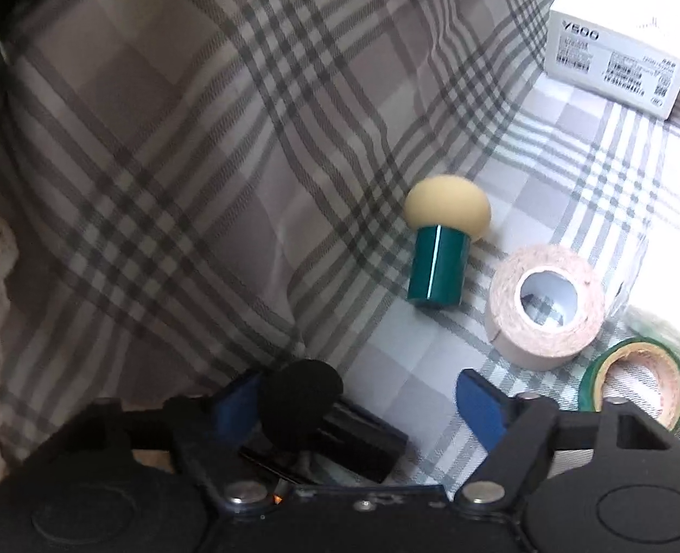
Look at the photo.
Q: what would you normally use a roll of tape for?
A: it's normally used for sticking, wrapping or holding things together.
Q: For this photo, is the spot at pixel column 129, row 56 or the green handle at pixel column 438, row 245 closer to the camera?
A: The spot at pixel column 129, row 56.
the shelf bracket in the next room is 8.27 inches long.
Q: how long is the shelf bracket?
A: the shelf bracket is 8.27 inches long.
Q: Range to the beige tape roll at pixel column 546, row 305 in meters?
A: 0.162 m.
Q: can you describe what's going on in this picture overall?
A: a dark two-fingered gripper is reaching over some rumpled grey and white cloth with a few small items on it. there are two mushroom-shaped things, one with a cream top and green handle and one all black, plus a couple of rolls of tape on the right. a white box with printed labels sits in the top right corner.
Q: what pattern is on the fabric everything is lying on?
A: plaid
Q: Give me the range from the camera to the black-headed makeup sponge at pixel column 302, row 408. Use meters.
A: 0.130 m.
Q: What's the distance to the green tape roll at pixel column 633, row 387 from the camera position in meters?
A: 0.135 m.
